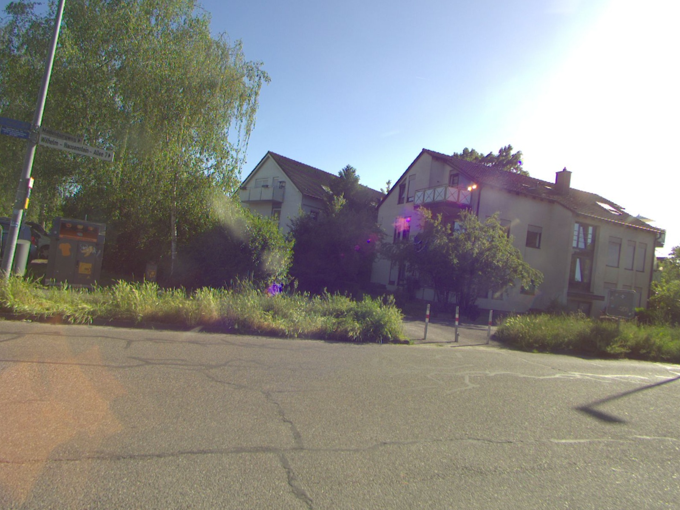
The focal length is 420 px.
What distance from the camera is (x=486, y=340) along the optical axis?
13.2 m

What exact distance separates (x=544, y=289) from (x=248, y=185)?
2662 centimetres

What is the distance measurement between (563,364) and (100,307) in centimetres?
1066

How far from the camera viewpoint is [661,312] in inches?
1119

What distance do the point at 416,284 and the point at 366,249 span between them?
185 inches

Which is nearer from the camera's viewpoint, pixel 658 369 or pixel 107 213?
pixel 658 369

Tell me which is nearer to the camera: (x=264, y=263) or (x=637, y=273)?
(x=264, y=263)

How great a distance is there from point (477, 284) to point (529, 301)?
737cm

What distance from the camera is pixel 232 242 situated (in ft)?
44.0

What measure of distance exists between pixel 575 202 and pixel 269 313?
2564 cm

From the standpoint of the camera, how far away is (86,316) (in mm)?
7634

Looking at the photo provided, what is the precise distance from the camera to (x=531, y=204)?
85.6ft

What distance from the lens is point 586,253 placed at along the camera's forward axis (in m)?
26.3

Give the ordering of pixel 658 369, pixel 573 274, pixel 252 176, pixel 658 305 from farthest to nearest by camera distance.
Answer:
pixel 252 176
pixel 658 305
pixel 573 274
pixel 658 369

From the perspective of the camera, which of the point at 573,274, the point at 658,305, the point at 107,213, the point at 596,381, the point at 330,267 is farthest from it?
the point at 658,305

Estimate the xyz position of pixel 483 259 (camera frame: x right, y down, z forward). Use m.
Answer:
(6.52, 0.20, 19.38)

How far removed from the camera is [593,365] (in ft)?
36.5

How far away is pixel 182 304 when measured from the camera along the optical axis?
8.66m

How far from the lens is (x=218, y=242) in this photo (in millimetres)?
13412

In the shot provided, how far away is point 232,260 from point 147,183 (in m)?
3.37

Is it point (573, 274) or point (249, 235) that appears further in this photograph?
point (573, 274)

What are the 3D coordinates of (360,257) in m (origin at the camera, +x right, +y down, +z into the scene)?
(0.91, 0.13, 19.52)

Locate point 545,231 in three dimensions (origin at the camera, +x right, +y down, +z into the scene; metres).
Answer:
(12.65, -1.36, 26.59)
